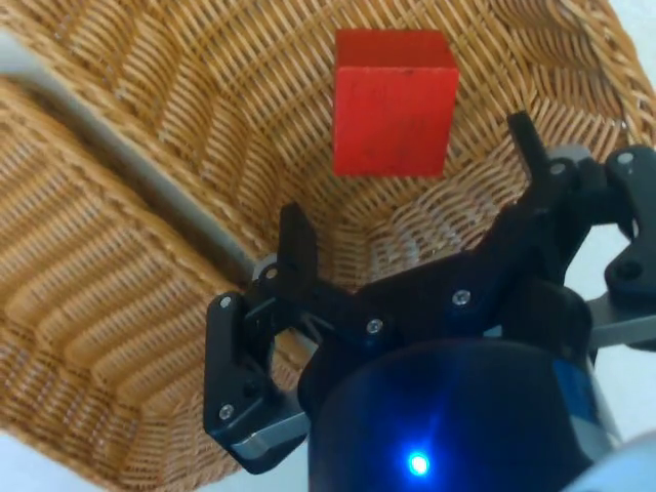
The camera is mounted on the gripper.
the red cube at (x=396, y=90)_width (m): 0.050
